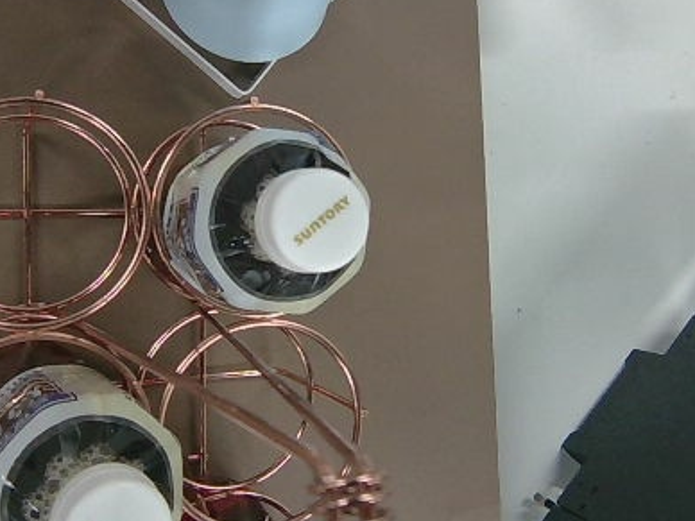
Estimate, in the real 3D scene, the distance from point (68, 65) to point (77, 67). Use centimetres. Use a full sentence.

The direct distance between point (68, 65) and point (77, 67) works out to 0.4 centimetres.

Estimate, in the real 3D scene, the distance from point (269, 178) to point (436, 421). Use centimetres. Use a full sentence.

The direct distance between point (269, 178) and point (436, 421) works out to 28.0 centimetres.

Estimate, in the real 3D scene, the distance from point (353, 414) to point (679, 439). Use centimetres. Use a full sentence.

The direct distance between point (353, 414) and point (679, 439) works out to 25.0 centimetres.

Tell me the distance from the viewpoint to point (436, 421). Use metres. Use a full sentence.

The distance from the camera to point (436, 421) is 0.501 metres.

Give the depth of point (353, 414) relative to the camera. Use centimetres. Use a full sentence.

From the lens, point (353, 414) is about 47.4 centimetres away.

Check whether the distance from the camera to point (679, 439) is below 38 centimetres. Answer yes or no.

No

